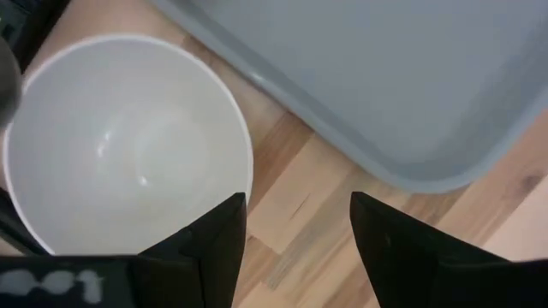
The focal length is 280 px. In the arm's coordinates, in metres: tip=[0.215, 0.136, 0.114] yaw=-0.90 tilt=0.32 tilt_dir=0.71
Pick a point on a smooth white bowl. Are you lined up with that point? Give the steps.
Smooth white bowl: pixel (120, 154)
Going straight down, the gripper lands at: (291, 174)
Gap right in the image: about -0.149 m
Gap up in the image: about 0.018 m
Image right, in the arm's axes = (cos(yaw), sin(yaw)) = (cos(-0.90), sin(-0.90)) = (0.622, -0.783)
Image up, in the arm's axes = (-sin(yaw), cos(yaw)) = (0.783, 0.622)
Move = gap right * image right + gap up * image up = -0.149 * (0.622, -0.783) + 0.018 * (0.783, 0.622) = (-0.079, 0.128) m
Target = tip + move = (0.215, 0.136) + (-0.079, 0.128) = (0.136, 0.264) m
Distance to move = sqrt((-0.079)^2 + 0.128^2) = 0.150 m
Lined up (within 0.02 m)? 0.150 >= 0.02, so no
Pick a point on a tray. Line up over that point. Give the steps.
Tray: pixel (411, 77)
Going straight down, the gripper lands at: (291, 174)
Gap right in the image: about 0.098 m
Gap up in the image: about 0.080 m
Image right, in the arm's axes = (cos(yaw), sin(yaw)) = (cos(-0.90), sin(-0.90)) = (0.622, -0.783)
Image up, in the arm's axes = (-sin(yaw), cos(yaw)) = (0.783, 0.622)
Move = gap right * image right + gap up * image up = 0.098 * (0.622, -0.783) + 0.080 * (0.783, 0.622) = (0.124, -0.027) m
Target = tip + move = (0.215, 0.136) + (0.124, -0.027) = (0.339, 0.109) m
Distance to move = sqrt(0.124^2 + (-0.027)^2) = 0.127 m
Lined up to begin with (within 0.02 m)? 0.127 >= 0.02, so no
